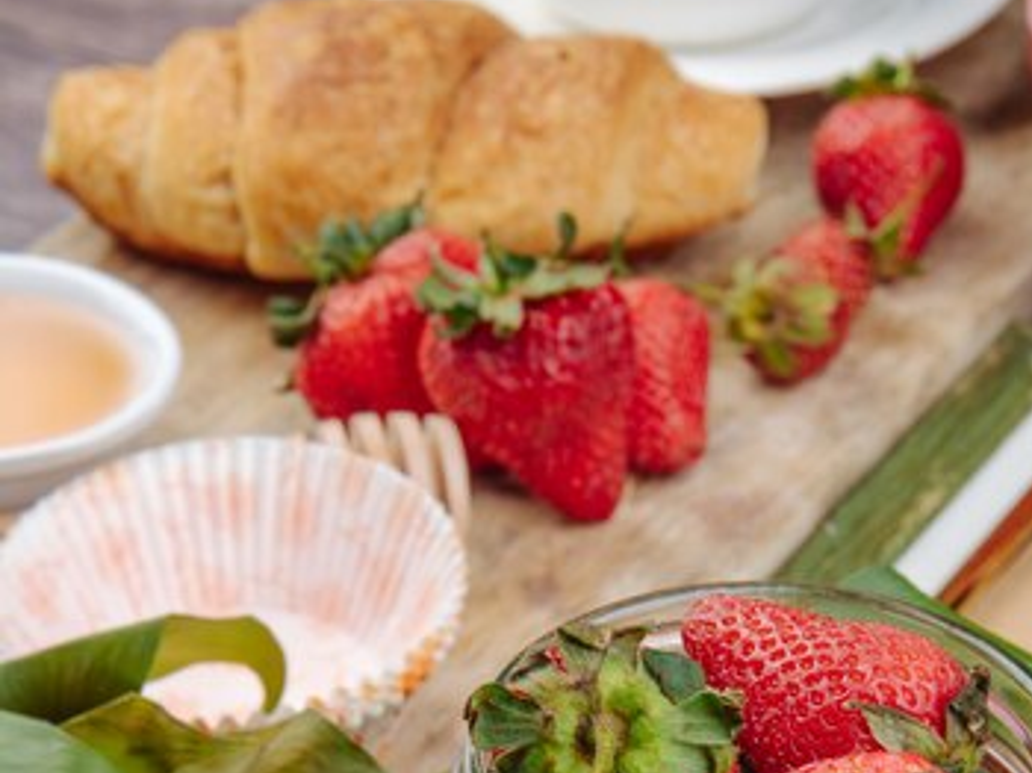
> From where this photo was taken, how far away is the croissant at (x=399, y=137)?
83.0 cm
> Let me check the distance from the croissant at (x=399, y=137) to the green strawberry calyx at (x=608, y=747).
36.3 cm
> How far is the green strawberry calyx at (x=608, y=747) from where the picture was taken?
49.7 cm
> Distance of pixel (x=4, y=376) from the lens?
80.2 cm
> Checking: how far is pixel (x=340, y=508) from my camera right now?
74.1 cm
